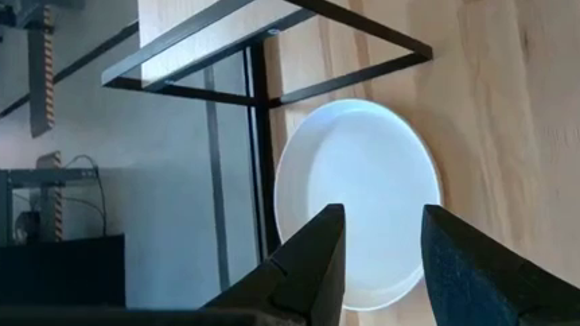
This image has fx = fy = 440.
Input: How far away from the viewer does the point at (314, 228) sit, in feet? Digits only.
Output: 0.3
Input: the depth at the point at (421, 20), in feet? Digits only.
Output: 1.2
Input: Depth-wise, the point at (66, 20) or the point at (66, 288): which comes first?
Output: point at (66, 288)
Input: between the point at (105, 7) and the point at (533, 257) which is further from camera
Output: point at (105, 7)
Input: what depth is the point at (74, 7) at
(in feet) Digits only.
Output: 11.0
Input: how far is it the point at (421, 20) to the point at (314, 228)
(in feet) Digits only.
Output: 1.0
